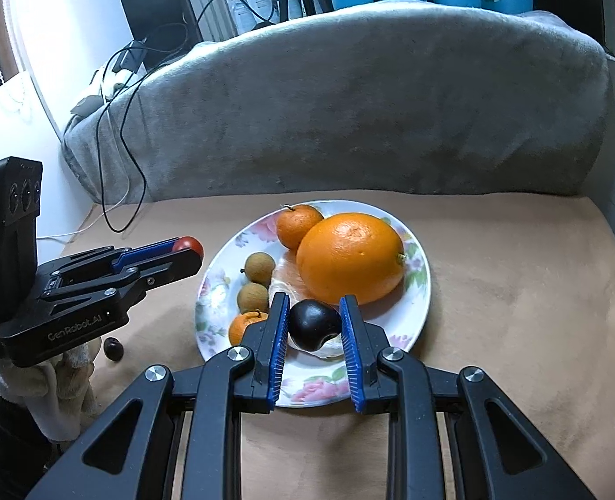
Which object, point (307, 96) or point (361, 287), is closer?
point (361, 287)

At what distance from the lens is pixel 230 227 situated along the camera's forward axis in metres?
0.305

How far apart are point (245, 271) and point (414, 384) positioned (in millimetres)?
176

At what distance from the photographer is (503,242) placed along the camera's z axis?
195mm

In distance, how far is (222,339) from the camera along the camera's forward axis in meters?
0.188

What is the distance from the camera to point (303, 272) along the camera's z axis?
0.184 m

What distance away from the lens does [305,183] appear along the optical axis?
30.5 centimetres

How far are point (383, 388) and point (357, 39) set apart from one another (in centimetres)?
22.9

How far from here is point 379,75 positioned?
18.6cm

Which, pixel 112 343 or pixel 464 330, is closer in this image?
pixel 464 330

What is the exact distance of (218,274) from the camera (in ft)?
0.743

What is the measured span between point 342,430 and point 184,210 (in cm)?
33.8

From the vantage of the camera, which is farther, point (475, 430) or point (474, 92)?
point (474, 92)

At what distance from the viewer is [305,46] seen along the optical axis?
0.182m

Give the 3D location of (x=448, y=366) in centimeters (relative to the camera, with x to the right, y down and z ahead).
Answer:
(9.2, 7.8, 14.9)

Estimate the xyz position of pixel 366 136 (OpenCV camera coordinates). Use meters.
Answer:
(0.056, -0.107, 0.237)

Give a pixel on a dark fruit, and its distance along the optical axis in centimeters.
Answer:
(314,325), 11.1 centimeters

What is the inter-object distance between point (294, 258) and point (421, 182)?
0.154m
